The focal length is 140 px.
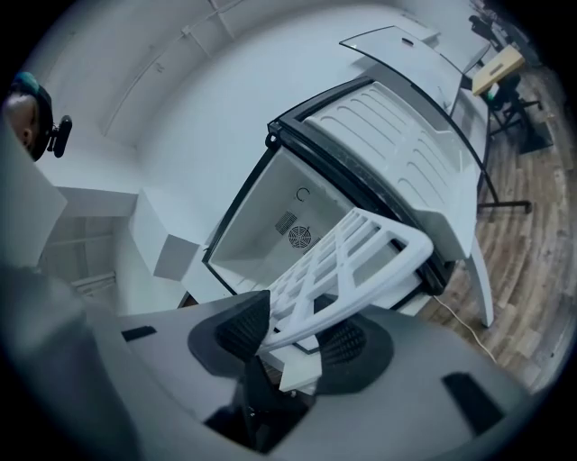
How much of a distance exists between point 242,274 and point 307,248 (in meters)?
0.240

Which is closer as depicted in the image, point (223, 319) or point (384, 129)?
point (223, 319)

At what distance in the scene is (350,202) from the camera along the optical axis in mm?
223

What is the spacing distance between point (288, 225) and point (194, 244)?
2.110 feet

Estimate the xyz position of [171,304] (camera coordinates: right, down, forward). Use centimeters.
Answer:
(-108.0, 70.4, 92.5)

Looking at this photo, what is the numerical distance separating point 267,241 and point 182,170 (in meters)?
0.899

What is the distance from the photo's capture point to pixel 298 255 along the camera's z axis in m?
0.501

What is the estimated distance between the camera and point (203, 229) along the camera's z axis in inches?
31.06

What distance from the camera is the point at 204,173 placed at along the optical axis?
2.555 feet

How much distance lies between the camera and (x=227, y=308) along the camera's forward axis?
0.073 meters

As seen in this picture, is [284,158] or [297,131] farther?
[284,158]

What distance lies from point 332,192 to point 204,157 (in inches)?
37.32

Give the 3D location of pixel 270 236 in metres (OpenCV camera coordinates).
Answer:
(-0.073, 0.030, 0.523)

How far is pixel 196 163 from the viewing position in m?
0.789

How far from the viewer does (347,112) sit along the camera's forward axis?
20.9 centimetres

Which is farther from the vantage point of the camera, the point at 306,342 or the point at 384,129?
the point at 306,342

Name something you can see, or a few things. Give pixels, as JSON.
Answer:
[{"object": "shelf", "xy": [361, 256]}]

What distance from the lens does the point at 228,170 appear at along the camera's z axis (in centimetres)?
75.0
